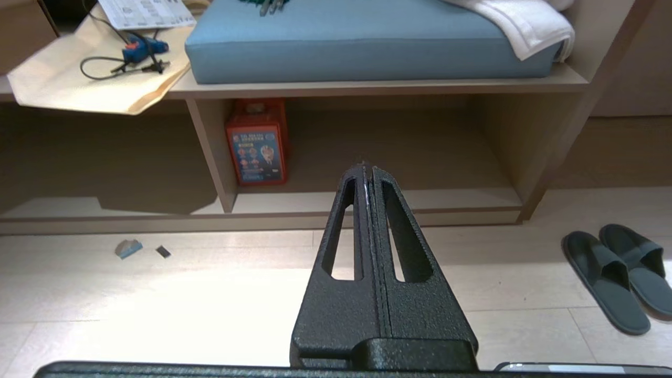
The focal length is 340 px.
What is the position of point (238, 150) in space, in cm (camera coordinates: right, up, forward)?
(-26.0, 10.4, 89.2)

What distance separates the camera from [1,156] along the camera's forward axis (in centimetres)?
106.9

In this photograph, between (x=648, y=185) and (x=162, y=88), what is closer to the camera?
(x=162, y=88)

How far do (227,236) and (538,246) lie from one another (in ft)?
2.751

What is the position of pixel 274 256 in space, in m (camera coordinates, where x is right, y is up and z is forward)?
(-0.165, -0.170, 0.887)

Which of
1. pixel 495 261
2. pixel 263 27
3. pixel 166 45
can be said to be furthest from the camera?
pixel 495 261

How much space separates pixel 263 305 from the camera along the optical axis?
79.1 cm

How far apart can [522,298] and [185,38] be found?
1.025 m

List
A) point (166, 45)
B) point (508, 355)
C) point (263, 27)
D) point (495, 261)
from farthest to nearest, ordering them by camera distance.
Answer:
1. point (495, 261)
2. point (166, 45)
3. point (508, 355)
4. point (263, 27)

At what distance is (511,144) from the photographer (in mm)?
961

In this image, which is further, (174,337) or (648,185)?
(648,185)

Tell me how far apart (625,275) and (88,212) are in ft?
4.436

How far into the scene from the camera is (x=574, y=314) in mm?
773

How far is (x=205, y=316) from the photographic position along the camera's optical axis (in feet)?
2.529

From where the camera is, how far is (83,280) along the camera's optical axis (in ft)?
2.751

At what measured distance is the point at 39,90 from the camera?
2.116 ft

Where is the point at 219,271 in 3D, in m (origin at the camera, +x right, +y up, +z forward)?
(-0.298, -0.202, 0.857)

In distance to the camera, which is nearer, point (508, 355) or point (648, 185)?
point (508, 355)

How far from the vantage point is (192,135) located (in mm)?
1128

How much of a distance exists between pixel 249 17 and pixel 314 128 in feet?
1.699

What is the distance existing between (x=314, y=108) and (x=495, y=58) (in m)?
0.702

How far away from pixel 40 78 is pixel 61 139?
0.580 m

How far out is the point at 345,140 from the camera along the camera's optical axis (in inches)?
43.96
